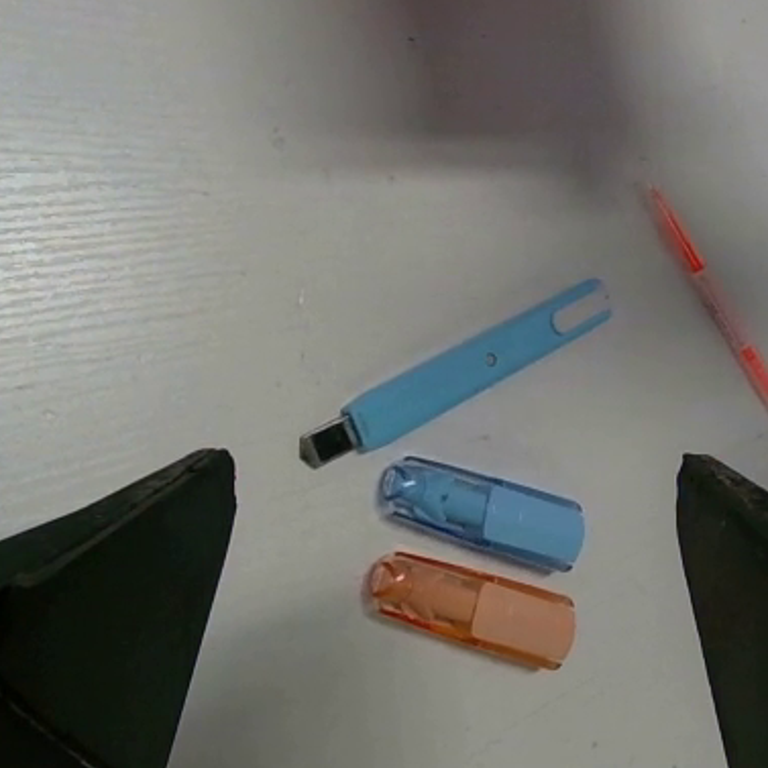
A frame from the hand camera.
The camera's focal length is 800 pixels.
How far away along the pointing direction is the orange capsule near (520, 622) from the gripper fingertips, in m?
0.028

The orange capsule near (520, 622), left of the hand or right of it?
right

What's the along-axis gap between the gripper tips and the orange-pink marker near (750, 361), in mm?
180

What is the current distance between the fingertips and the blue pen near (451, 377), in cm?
12.6

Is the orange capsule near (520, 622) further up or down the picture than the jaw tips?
down

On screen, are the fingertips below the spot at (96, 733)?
no

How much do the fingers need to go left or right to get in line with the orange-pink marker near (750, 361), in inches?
right 5.5

